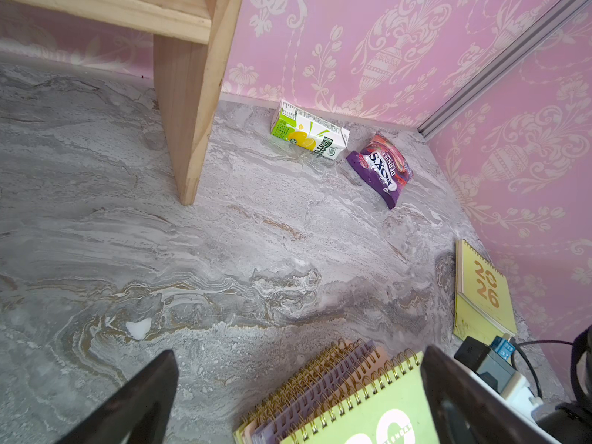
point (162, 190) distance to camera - 31.4 cm
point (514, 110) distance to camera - 60.4 cm
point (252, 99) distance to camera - 46.0 cm
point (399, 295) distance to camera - 41.8 cm
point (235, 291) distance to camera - 30.1 cm
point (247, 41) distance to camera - 39.1 cm
